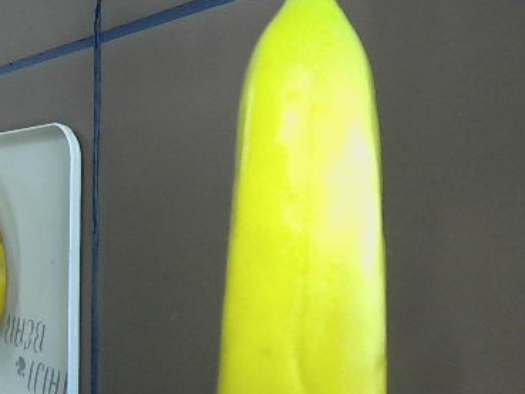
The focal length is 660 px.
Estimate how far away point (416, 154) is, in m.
0.346
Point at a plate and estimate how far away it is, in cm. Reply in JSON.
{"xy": [23, 371], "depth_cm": 62.7}
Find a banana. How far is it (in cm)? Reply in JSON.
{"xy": [302, 374], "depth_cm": 11.4}
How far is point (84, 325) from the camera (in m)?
0.561
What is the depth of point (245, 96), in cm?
14.4
